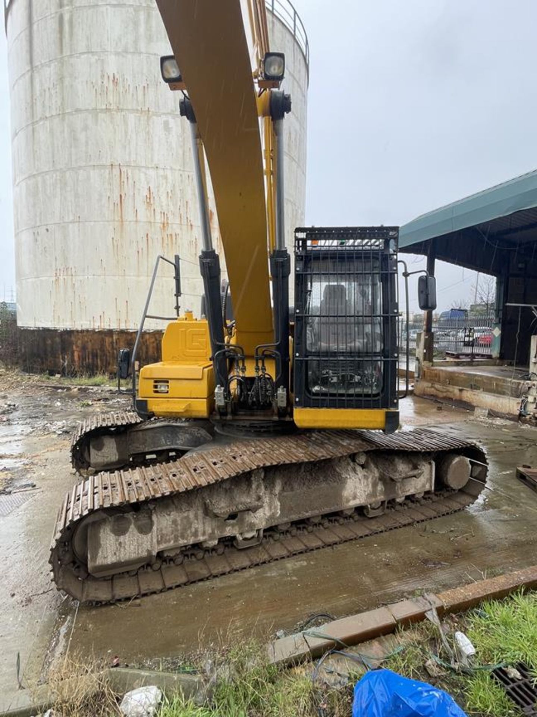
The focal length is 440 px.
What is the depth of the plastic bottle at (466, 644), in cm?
240.4
